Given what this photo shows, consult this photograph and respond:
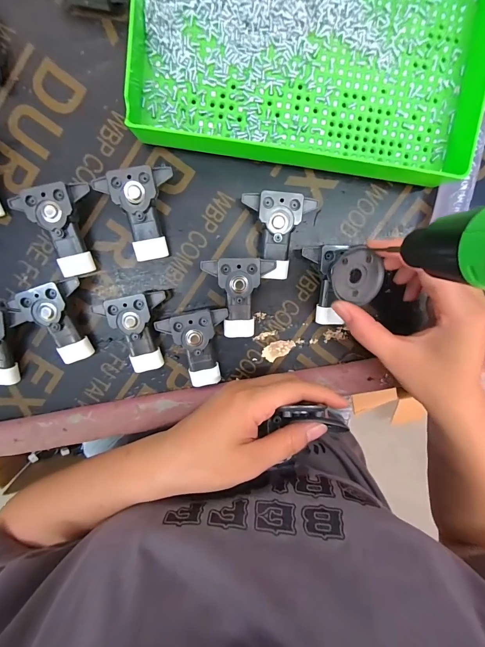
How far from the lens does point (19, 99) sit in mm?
237

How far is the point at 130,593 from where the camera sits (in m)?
0.18

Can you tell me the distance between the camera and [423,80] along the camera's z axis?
235 millimetres

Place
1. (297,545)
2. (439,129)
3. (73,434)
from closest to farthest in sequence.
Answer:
(297,545) < (439,129) < (73,434)

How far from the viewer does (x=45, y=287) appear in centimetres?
23.2

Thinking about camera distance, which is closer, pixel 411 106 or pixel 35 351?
pixel 411 106

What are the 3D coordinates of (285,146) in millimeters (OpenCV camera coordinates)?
(33, -135, 237)

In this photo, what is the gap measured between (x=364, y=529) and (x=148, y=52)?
0.36 meters

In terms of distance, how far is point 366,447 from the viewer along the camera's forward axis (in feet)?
3.11

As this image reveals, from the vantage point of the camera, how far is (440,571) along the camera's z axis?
19.3 centimetres

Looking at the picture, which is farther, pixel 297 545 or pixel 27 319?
pixel 27 319

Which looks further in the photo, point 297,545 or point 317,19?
point 317,19

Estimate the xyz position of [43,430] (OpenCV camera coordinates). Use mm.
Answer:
(-171, 92, 267)

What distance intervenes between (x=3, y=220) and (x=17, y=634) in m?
0.28

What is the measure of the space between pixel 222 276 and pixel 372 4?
8.71 inches

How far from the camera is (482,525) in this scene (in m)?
0.26

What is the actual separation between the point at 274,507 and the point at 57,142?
314 mm

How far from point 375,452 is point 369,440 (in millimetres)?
37

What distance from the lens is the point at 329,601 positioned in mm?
171

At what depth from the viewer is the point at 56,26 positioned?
0.23m

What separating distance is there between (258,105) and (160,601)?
1.079 ft

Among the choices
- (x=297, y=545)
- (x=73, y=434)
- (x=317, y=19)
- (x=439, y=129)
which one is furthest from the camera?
(x=73, y=434)

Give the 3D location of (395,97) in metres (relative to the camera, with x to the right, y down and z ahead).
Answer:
(0.116, -0.172, 0.236)
